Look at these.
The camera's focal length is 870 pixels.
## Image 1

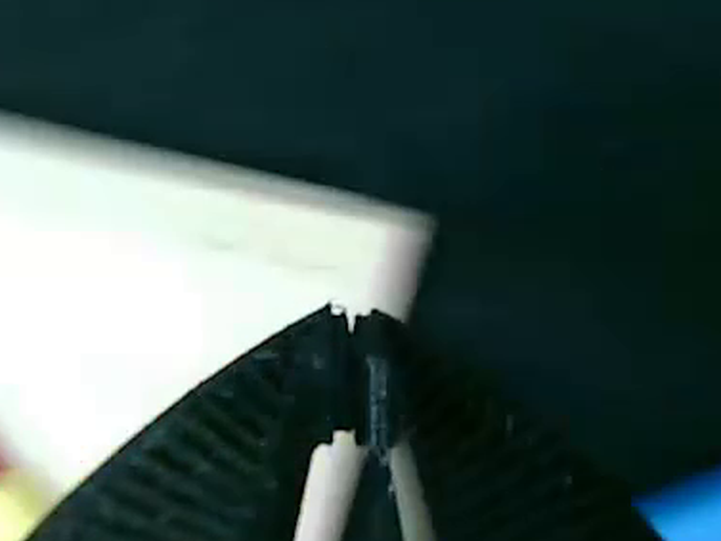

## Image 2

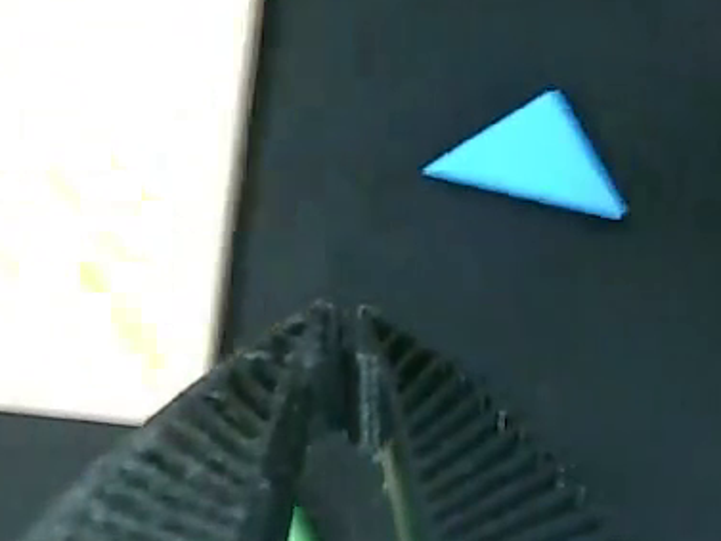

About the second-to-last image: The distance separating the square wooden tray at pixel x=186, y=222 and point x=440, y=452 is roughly 0.064 m.
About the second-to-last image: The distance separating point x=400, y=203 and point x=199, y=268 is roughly 0.036 m.
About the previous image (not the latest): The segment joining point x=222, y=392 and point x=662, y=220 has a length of 0.076 m.
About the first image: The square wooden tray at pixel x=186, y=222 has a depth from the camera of 0.143 m.
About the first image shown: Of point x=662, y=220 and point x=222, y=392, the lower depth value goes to point x=222, y=392.
